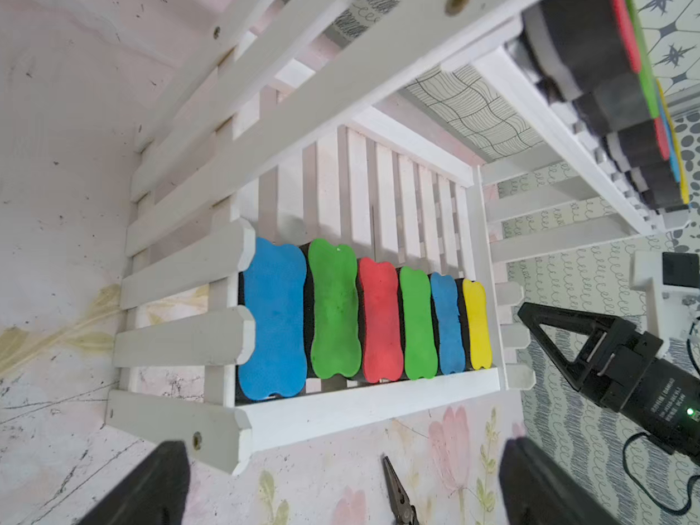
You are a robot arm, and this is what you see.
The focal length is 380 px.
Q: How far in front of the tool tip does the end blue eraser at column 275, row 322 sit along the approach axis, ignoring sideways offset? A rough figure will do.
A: Roughly 8 centimeters ahead of the tips.
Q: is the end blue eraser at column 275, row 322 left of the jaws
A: yes
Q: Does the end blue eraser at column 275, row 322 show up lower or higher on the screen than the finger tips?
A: The end blue eraser at column 275, row 322 is higher in the image.
